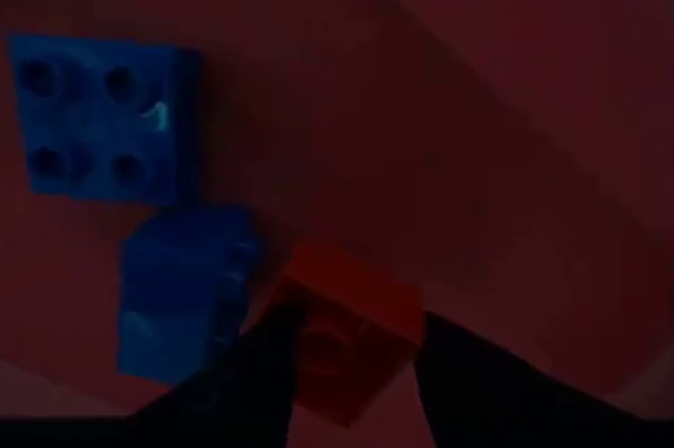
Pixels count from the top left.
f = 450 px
Based on the wrist camera, what up or down move of the end effector aligns it with the square four-stud blue block at (102, 120)?
A: down 0.048 m
B: up 0.048 m
B
How far do I need to slide sideways to line up with the small blue block at (182, 307)?
A: right 0.039 m
B: left 0.039 m
B
How far the fingers are from the small red block at (339, 340)?
A: 0.013 m
B: 0.025 m
A
